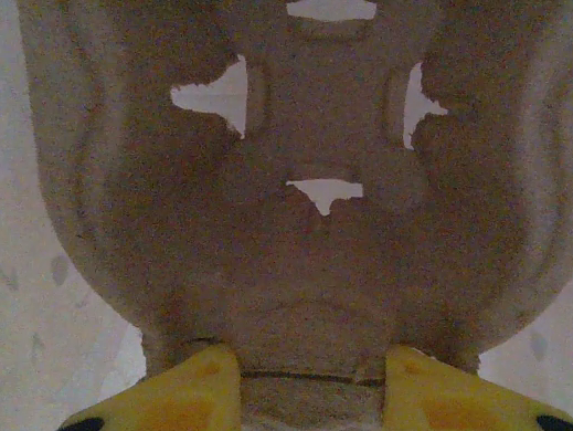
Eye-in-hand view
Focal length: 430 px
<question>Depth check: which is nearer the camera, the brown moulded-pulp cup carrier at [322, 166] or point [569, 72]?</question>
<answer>Point [569, 72].</answer>
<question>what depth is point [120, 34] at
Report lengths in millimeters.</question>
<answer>81 mm.</answer>
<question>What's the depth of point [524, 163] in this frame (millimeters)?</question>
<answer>76 mm.</answer>
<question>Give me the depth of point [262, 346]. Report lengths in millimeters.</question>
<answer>87 mm.</answer>
